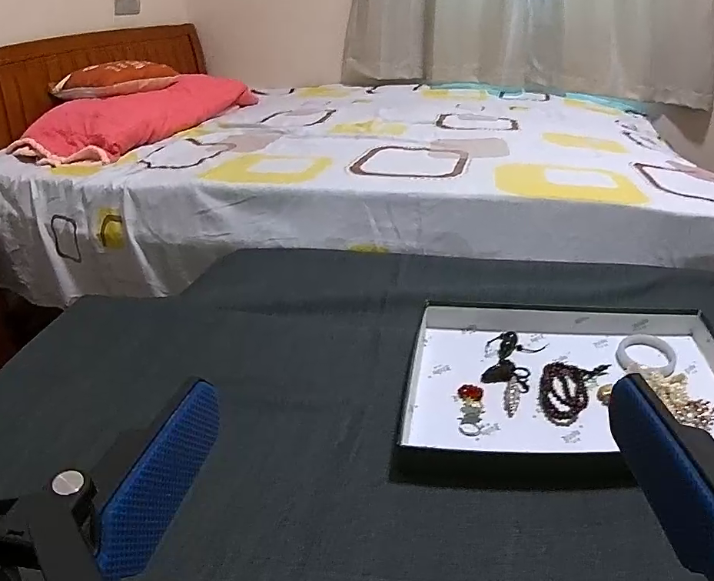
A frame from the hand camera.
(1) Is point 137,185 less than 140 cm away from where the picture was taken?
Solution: yes
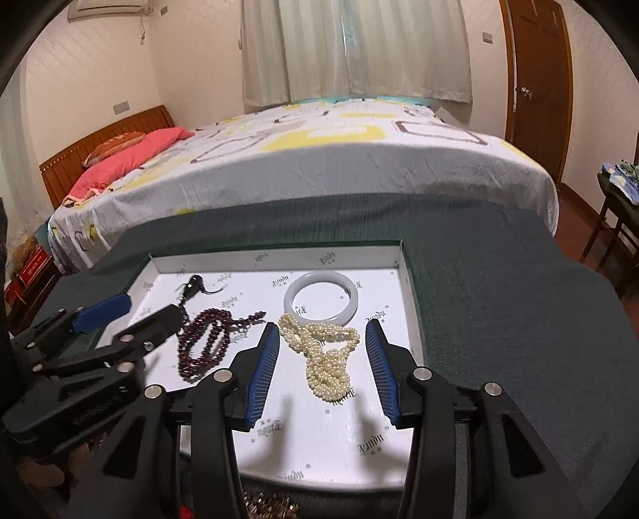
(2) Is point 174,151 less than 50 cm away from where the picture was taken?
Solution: no
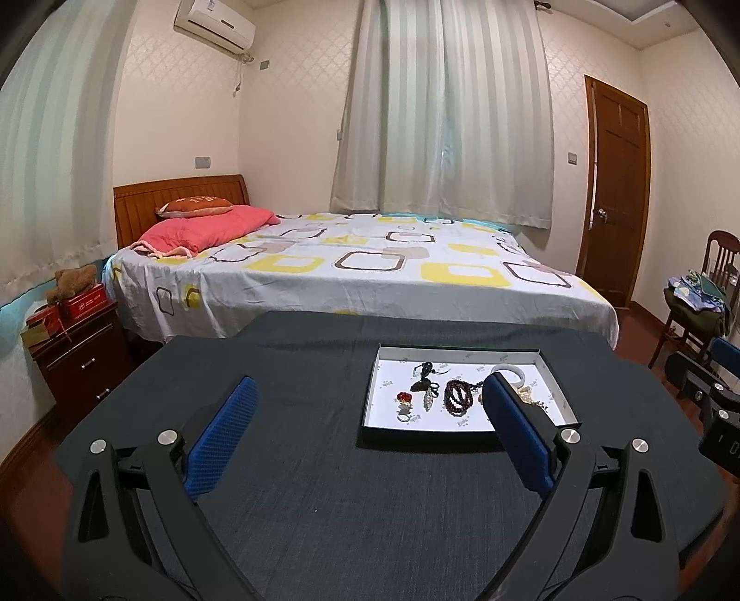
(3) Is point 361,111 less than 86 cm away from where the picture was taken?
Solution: no
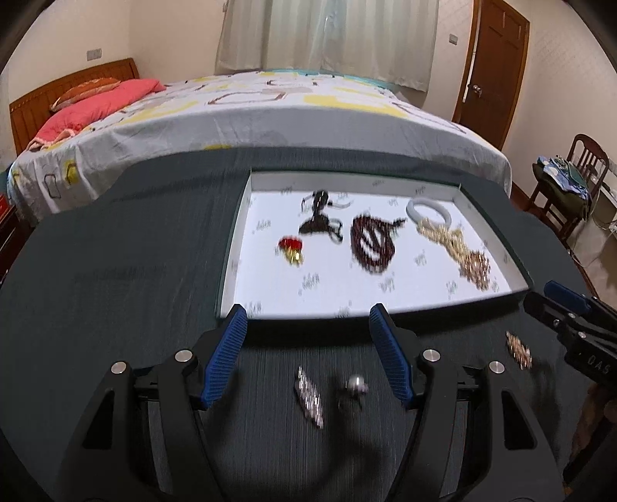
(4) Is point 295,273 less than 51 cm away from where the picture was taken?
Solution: yes
